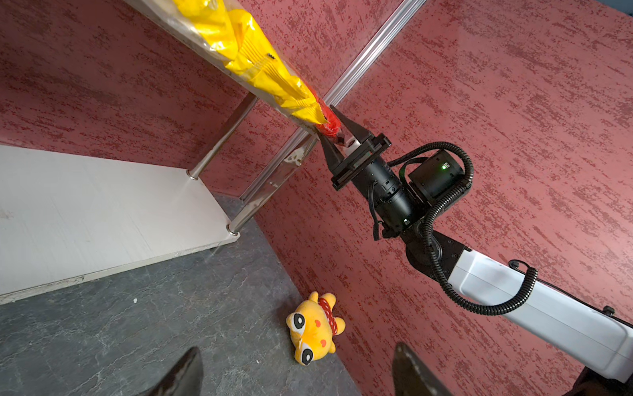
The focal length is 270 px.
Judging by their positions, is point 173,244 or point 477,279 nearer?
point 477,279

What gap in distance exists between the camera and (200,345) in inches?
16.35

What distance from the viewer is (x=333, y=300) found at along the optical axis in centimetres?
71.5

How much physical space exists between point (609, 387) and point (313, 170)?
2.304 ft

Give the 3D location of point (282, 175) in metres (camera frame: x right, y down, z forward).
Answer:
(-0.073, -0.043, 0.555)

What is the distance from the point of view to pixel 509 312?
1.076 ft

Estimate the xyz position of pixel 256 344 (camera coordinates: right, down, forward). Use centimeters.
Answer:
(-11.7, 26.4, 50.9)

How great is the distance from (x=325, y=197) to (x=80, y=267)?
629mm

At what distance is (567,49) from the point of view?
650mm

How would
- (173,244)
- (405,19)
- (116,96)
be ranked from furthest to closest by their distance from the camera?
(405,19), (116,96), (173,244)

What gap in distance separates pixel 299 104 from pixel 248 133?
20.60 inches

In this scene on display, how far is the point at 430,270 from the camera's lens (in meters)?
0.37

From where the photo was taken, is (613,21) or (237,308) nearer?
(237,308)

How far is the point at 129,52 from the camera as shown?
435 mm

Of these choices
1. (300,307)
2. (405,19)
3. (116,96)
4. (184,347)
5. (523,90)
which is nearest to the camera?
(184,347)

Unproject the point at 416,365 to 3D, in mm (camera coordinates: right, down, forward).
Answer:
(29, 46, 81)

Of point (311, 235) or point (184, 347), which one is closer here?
point (184, 347)

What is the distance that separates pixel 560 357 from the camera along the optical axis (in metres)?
0.58

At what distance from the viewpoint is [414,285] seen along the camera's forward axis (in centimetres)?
70.7

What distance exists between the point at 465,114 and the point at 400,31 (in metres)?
0.30

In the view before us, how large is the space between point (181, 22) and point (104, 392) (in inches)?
14.60

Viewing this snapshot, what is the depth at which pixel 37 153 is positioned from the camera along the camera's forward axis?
346 mm

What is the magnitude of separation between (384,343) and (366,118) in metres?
0.59
